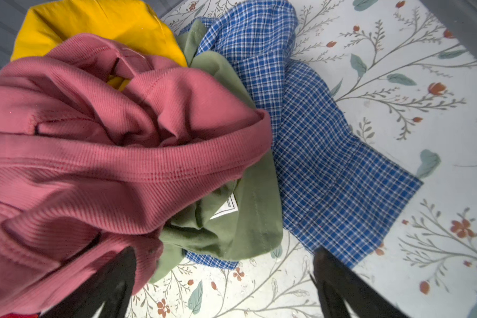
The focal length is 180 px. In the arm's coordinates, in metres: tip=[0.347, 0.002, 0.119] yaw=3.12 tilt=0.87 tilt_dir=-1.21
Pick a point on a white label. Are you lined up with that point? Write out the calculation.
White label: at (230, 207)
Spot straight below the gripper: (255, 242)
Gap right in the image ~ -0.026 m
Gap up in the image ~ 0.028 m
Image right, in the arm's axes = (cos(yaw), sin(yaw)) = (cos(3.12), sin(3.12)) = (-1.000, 0.022)
Image up, in the arm's axes = (-sin(yaw), cos(yaw)) = (-0.022, -1.000)
Move = gap right * image right + gap up * image up = -0.026 * (-1.000, 0.022) + 0.028 * (-0.022, -1.000) = (0.025, -0.029) m
New position = tip + move = (0.347, 0.002) + (0.025, -0.029) = (0.372, -0.027) m
Length of the move = sqrt(0.025**2 + (-0.029)**2) = 0.038 m
Lined up (within 0.02 m)? 0.038 >= 0.02, so no
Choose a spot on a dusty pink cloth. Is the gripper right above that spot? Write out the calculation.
Dusty pink cloth: at (97, 159)
Spot straight below the gripper: (255, 242)
Gap right in the image ~ -0.067 m
Gap up in the image ~ 0.050 m
Image right, in the arm's axes = (cos(yaw), sin(yaw)) = (cos(3.12), sin(3.12)) = (-1.000, 0.022)
Image up, in the arm's axes = (-sin(yaw), cos(yaw)) = (-0.022, -1.000)
Move = gap right * image right + gap up * image up = -0.067 * (-1.000, 0.022) + 0.050 * (-0.022, -1.000) = (0.066, -0.051) m
New position = tip + move = (0.347, 0.002) + (0.066, -0.051) = (0.413, -0.049) m
Length of the move = sqrt(0.066**2 + (-0.051)**2) = 0.083 m
Lined up (within 0.02 m)? 0.083 >= 0.02, so no
